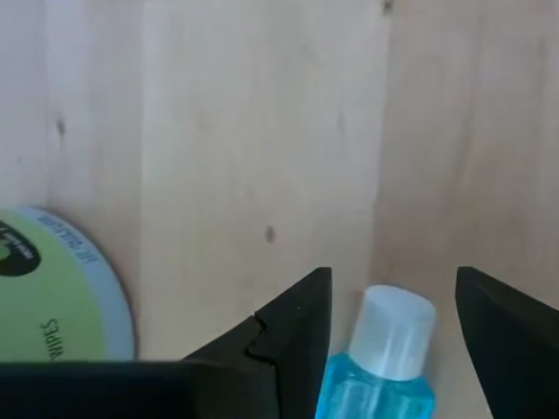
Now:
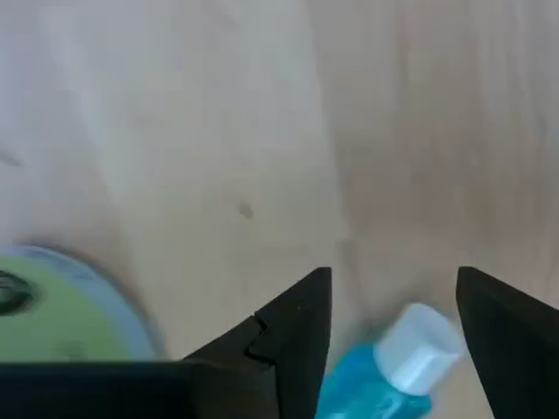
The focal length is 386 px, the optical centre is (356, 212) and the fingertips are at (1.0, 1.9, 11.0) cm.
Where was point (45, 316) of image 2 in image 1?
[39, 286]
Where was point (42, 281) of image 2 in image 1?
[45, 249]
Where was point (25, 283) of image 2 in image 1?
[29, 246]
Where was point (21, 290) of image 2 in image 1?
[22, 252]
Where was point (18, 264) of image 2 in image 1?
[27, 225]
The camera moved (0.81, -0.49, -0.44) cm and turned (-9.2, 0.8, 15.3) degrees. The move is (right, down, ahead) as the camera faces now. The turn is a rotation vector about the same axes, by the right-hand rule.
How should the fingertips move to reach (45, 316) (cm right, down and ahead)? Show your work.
Match in image 1: (39, 286)
Lens distortion: small, but the shift is too small to rely on once the turn is undone
Depth ≈ 12.8 cm
Right of the camera ≈ -10.5 cm
Down from the camera ≈ 3.5 cm
From the fingertips = (right, down, depth) - fingertips = (-10.5, 3.5, 12.8) - (1.0, 1.9, 11.0) = (-11.5, 1.6, 1.8) cm
Between the fingers? no
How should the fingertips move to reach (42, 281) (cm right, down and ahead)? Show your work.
Match in image 1: (45, 249)
Lens distortion: small, but the shift is too small to rely on once the turn is undone
Depth ≈ 13.5 cm
Right of the camera ≈ -11.2 cm
Down from the camera ≈ 2.5 cm
From the fingertips = (right, down, depth) - fingertips = (-11.2, 2.5, 13.5) - (1.0, 1.9, 11.0) = (-12.2, 0.6, 2.5) cm
Between the fingers? no
